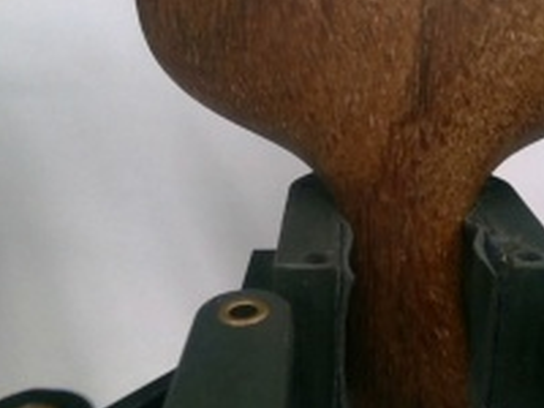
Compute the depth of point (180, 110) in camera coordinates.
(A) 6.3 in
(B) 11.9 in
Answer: B
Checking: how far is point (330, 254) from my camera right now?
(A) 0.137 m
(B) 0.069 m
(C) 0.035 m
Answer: B
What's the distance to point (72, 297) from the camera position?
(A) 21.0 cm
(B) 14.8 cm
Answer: A
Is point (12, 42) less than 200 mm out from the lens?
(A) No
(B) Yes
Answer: A
